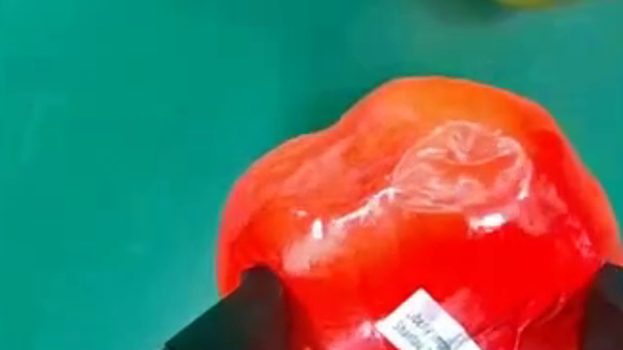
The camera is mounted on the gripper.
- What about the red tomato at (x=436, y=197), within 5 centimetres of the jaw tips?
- Yes
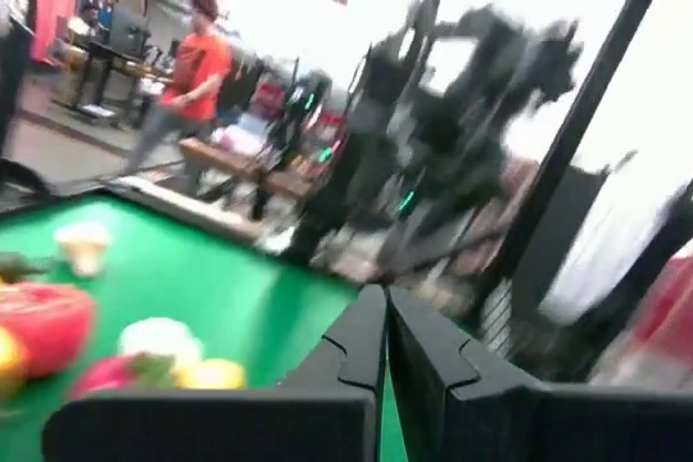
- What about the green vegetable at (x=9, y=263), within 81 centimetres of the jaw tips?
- Yes
